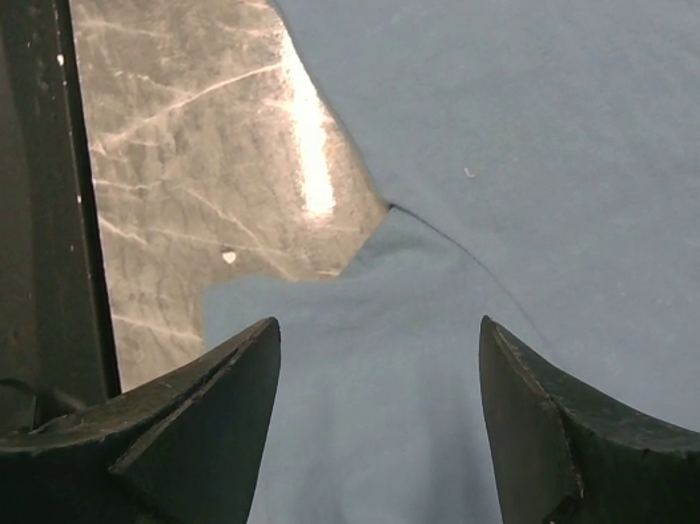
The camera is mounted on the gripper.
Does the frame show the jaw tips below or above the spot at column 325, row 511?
Above
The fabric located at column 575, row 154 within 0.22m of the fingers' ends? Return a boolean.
True
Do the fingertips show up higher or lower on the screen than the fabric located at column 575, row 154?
Lower
